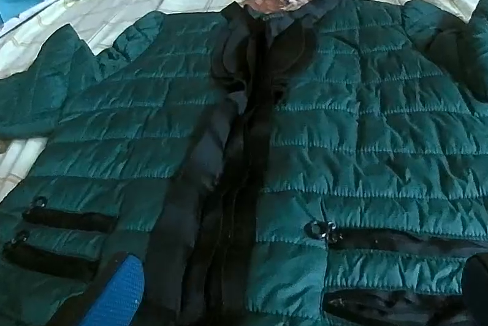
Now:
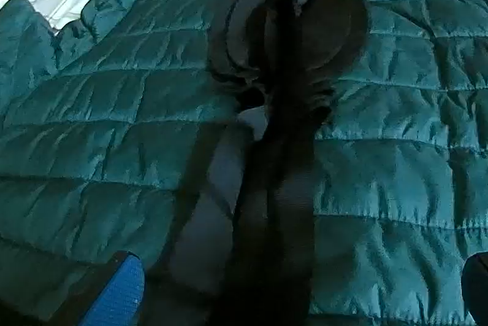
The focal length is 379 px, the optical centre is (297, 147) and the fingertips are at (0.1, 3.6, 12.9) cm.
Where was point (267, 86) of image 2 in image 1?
[247, 81]
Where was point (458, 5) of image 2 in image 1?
[381, 31]
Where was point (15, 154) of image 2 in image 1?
[74, 129]
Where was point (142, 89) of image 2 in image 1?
[167, 88]
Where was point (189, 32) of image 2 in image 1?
[198, 55]
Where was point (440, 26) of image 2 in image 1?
[365, 45]
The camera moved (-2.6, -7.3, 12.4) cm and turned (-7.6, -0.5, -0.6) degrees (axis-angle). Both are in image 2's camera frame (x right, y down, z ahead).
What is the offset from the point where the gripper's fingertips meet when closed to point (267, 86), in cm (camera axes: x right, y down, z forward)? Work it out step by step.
Match in image 1: (247, 81)
Lens distortion: small
Without the rotation = (247, 81) rotated by (7.6, 0.5, 0.6) degrees = (250, 27)
Parallax in y = 27 - 86 = -59 px
Pixels from centre = 27 - 147 = -120 px
Depth = (focal length · move down - pixels from centre · move ahead) / parallax = (379 · (-7.3) - (-120) · 12.4) / (-59) = (-2766.7 - (-1488)) / (-59) = -1278.7 / (-59) = 21.7 cm
Right of the camera = (x - centre x) · depth / focal length = (267 - 297) · 21.7 / 379 = -1.7 cm
Down from the camera = (y - centre y) · depth / focal length = (86 - 147) · 21.7 / 379 = -3.5 cm
Offset = (right, down, depth) - fingertips = (-1.7, -3.5, 21.7) - (0.1, 3.6, 12.9) = (-1.8, -7.1, 8.8) cm
Would the fingertips close on that exact spot? no
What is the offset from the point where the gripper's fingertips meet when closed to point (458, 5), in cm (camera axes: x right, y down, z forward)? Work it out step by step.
Match in image 1: (381, 31)
Lens distortion: too large to triangulate
Estimated depth ≈ 26.8 cm
Right of the camera ≈ 12.9 cm
Down from the camera ≈ -11.4 cm
Offset = (right, down, depth) - fingertips = (12.9, -11.4, 26.8) - (0.1, 3.6, 12.9) = (12.8, -15.0, 13.9) cm
Would the fingertips close on that exact spot? no
